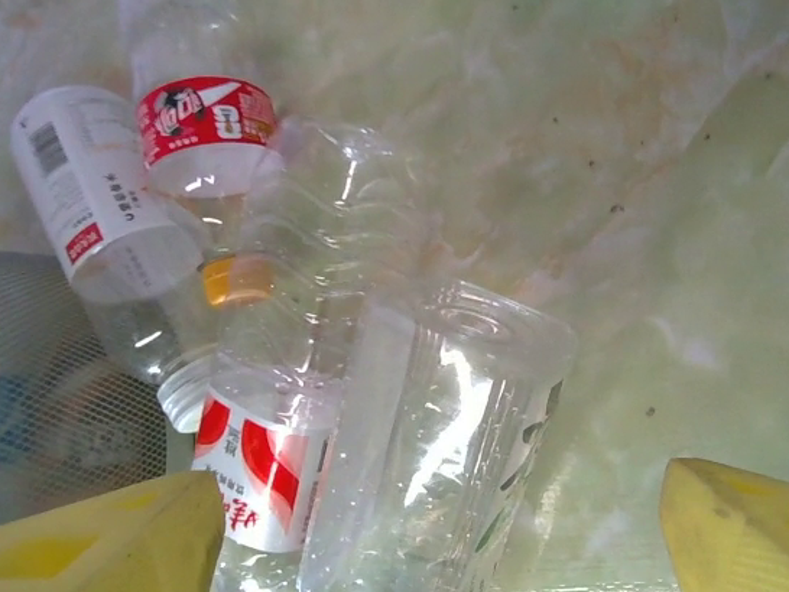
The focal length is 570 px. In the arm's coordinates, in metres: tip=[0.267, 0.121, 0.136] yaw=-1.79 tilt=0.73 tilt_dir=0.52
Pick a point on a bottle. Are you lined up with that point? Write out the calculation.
Bottle: pixel (129, 263)
Spot straight below the gripper: (620, 397)
Gap right in the picture: about -0.208 m
Gap up in the picture: about 0.058 m
Picture right, in the arm's axes = (cos(yaw), sin(yaw)) = (cos(-1.79), sin(-1.79)) = (-0.217, -0.976)
Picture up, in the arm's axes = (-sin(yaw), cos(yaw)) = (0.976, -0.217)
Move = gap right * picture right + gap up * picture up = -0.208 * (-0.217, -0.976) + 0.058 * (0.976, -0.217) = (0.102, 0.190) m
Target = tip + move = (0.267, 0.121) + (0.102, 0.190) = (0.369, 0.311) m
Length of the move = sqrt(0.102^2 + 0.190^2) = 0.216 m
Lined up (within 0.02 m)? 0.216 >= 0.02, so no
